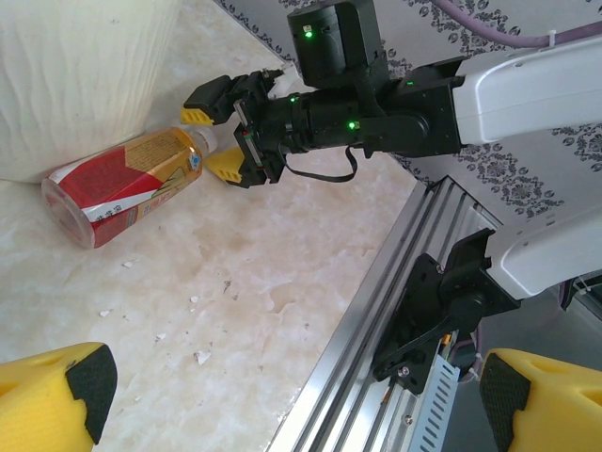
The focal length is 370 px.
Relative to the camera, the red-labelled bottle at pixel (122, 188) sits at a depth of 328 millimetres.
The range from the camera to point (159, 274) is 371 millimetres.
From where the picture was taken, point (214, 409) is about 335 millimetres away.
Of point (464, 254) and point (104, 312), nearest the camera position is point (104, 312).
